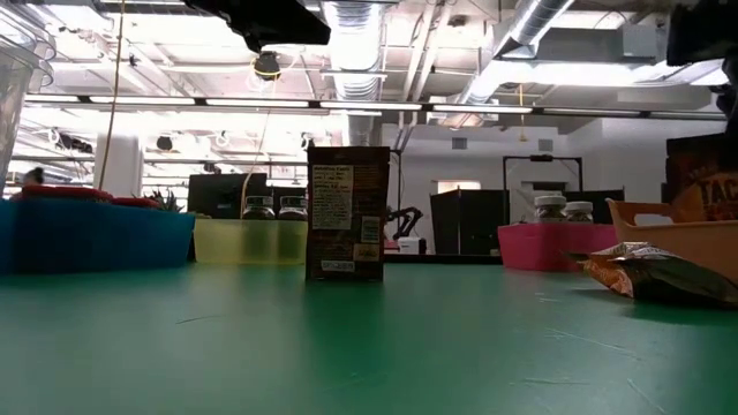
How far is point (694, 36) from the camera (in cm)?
30.7
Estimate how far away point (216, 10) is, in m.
0.380
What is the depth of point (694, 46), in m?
0.321
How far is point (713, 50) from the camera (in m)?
0.323
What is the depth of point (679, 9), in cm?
30.7
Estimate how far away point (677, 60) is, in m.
0.347
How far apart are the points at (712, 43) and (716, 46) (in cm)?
0.9
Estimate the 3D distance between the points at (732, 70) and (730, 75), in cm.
1.0
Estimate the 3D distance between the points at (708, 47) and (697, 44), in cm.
1.3
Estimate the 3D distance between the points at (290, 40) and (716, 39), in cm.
39.1
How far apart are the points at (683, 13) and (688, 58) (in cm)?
6.1
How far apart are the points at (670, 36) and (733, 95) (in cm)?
7.7
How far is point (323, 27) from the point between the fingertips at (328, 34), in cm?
1.3
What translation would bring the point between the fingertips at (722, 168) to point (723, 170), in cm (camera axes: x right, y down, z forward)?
1.4, 0.0, 1.4
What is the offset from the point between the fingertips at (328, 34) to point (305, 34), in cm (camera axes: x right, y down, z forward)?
-2.3, 0.7, -1.6
